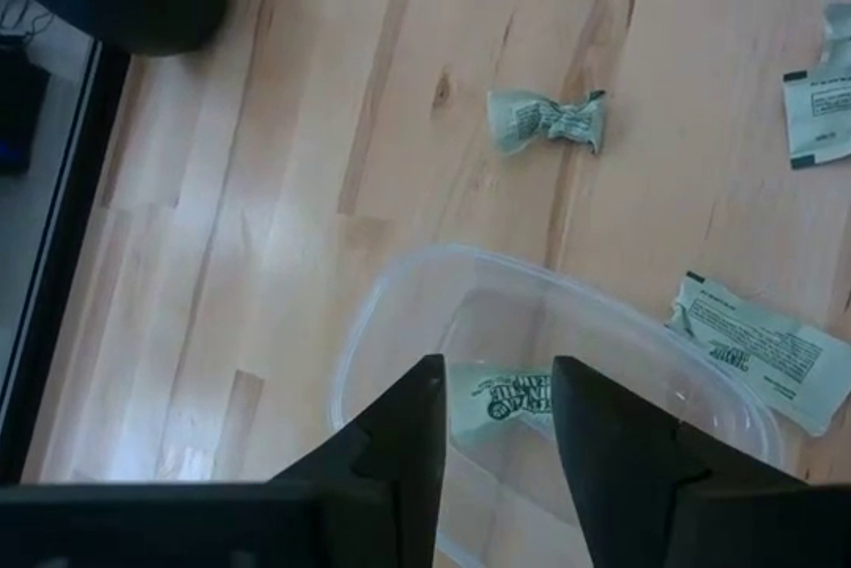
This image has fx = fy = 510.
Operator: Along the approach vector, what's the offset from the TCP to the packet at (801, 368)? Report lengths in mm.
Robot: The packet at (801, 368) lies ahead of the gripper tips, along the gripper axis, by 54 mm.
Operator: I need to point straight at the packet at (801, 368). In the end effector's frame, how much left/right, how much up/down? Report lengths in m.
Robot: The in-plane displacement from the gripper axis to the packet at (801, 368) amounts to 0.106 m right and 0.027 m down.
